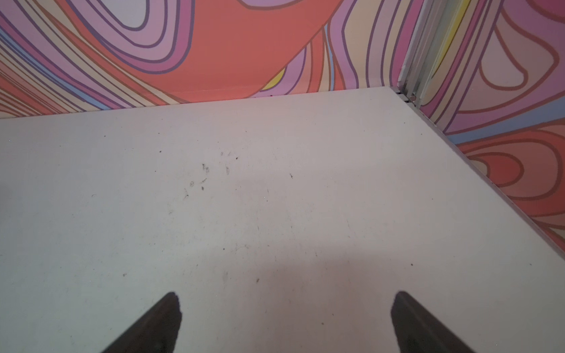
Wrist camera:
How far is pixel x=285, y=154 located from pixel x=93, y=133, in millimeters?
268
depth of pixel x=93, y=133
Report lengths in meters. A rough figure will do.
0.31
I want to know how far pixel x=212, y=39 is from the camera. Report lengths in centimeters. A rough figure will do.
35
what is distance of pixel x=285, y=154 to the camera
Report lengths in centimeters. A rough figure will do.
28
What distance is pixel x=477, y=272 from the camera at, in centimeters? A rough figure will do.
18
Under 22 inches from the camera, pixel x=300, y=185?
yes
